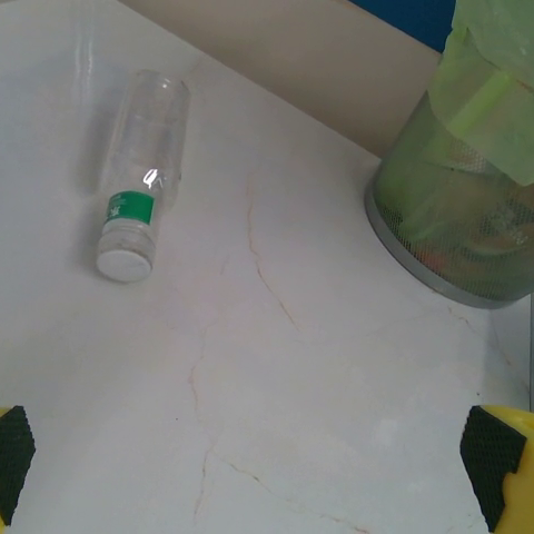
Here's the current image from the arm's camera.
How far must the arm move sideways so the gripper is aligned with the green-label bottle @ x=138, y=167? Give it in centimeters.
left by 7.9 cm

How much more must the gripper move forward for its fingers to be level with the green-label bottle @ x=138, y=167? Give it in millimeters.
265 mm

